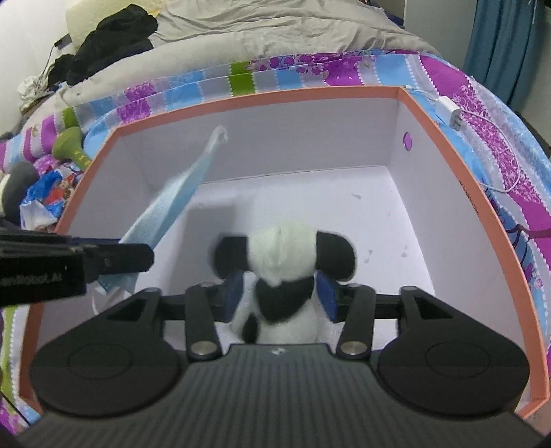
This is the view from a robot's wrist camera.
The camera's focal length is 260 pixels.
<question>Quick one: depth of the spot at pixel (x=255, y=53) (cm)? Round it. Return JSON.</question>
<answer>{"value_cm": 48}</answer>
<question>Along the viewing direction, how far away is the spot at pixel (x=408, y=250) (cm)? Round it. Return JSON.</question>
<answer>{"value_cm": 24}</answer>
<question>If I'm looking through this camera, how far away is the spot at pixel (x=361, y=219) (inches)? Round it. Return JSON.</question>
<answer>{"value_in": 11}</answer>
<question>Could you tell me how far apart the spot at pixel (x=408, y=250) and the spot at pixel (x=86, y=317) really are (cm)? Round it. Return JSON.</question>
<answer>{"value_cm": 33}</answer>
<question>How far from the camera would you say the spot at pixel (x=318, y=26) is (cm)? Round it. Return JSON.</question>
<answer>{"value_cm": 55}</answer>
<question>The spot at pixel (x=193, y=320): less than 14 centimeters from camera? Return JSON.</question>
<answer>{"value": true}</answer>
